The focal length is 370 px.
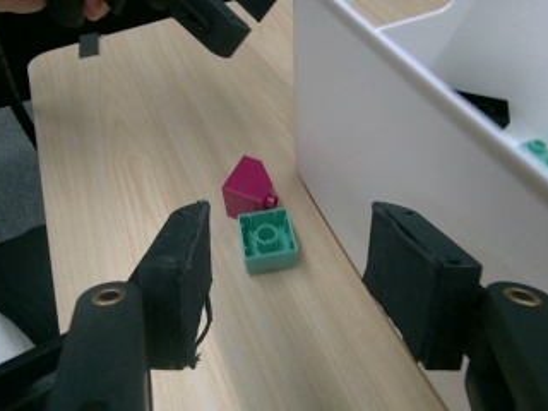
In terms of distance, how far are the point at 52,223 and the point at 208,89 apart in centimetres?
17.8

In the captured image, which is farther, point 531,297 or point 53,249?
point 53,249

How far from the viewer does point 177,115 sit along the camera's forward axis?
1.065 feet

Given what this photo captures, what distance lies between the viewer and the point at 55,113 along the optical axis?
1.088 feet

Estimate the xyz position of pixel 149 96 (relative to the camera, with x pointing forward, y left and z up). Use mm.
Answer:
(342, 116, 102)

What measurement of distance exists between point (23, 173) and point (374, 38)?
1298mm

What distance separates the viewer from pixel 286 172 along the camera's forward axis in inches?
11.10

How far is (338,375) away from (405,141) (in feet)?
0.433

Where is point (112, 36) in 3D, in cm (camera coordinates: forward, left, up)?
(40.7, 18.2, 19.0)

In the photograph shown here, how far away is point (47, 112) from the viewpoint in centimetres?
33.3

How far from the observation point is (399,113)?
12.3 cm

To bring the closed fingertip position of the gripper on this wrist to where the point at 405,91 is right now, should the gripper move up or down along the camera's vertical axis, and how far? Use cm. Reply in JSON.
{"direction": "up", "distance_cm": 4.3}

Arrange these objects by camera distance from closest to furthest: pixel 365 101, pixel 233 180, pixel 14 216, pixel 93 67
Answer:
1. pixel 365 101
2. pixel 233 180
3. pixel 93 67
4. pixel 14 216

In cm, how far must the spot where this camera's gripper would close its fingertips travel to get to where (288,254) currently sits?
10.8

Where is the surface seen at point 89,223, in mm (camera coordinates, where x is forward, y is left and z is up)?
(258, 131, -13)

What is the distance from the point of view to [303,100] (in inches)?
8.09

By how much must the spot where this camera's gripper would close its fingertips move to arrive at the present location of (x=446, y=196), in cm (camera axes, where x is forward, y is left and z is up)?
(0.3, -4.9, 1.1)

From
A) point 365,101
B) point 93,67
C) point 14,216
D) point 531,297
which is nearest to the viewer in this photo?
point 531,297

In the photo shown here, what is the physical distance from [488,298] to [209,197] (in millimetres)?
220

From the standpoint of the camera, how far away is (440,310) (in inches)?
2.92

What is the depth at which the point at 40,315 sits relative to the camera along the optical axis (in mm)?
281

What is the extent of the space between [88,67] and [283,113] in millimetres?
216

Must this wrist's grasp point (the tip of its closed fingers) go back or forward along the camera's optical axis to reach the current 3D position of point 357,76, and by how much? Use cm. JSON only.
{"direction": "forward", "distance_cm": 2.8}

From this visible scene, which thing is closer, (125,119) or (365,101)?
(365,101)

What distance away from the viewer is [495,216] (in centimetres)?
10.1

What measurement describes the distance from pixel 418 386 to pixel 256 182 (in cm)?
14.4

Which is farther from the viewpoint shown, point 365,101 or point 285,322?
point 285,322
